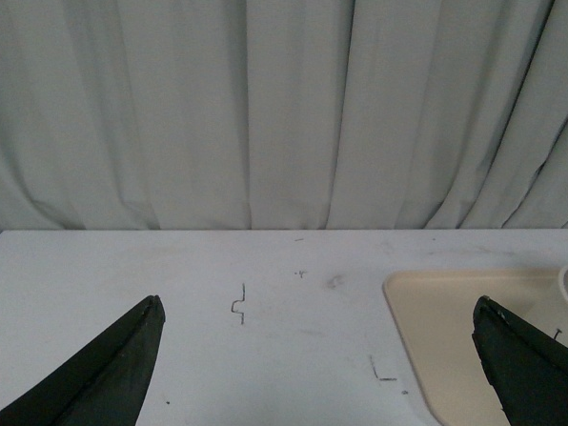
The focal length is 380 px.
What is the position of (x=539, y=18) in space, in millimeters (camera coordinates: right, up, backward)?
(303, 230, -457)

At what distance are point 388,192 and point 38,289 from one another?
0.500m

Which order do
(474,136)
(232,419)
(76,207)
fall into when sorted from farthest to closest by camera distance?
(76,207) → (474,136) → (232,419)

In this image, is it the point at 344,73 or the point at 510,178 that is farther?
the point at 510,178

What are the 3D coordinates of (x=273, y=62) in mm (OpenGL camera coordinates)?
(-12, 176, -448)

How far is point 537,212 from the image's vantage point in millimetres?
613

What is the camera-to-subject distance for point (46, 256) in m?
0.546

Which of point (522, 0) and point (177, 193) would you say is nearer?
point (522, 0)

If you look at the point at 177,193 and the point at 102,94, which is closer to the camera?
the point at 102,94

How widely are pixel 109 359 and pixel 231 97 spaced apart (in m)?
0.441

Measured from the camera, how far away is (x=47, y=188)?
1.798 ft

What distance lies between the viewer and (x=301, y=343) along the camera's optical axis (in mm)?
414

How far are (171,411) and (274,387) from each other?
3.87 inches

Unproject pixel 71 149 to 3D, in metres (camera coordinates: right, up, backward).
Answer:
(-0.282, 0.085, -0.498)

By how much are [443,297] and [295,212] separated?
9.39 inches

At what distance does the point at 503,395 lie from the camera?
0.089 meters

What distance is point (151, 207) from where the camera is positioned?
576 millimetres

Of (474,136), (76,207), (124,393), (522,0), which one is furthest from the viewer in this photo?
(76,207)

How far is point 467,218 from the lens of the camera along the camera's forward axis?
616 mm

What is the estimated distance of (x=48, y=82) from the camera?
44.6 cm

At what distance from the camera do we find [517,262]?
0.553 meters

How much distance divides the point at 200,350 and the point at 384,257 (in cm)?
29.3

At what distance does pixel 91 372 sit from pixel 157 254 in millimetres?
508
